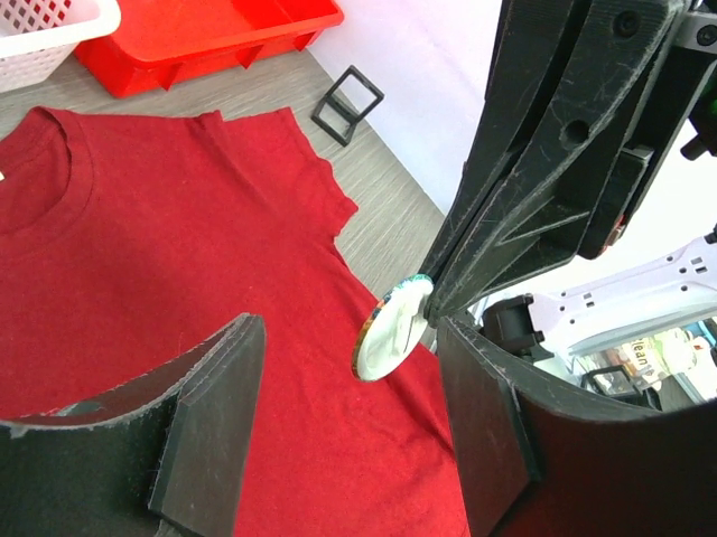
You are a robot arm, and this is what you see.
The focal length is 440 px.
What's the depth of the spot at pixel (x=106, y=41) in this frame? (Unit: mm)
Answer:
395
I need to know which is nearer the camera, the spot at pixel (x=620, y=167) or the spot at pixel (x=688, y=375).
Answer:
spot at pixel (x=620, y=167)
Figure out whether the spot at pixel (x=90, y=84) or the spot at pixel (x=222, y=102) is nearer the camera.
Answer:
spot at pixel (x=90, y=84)
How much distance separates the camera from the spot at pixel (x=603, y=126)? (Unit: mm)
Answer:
148
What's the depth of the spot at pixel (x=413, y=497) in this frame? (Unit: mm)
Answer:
476
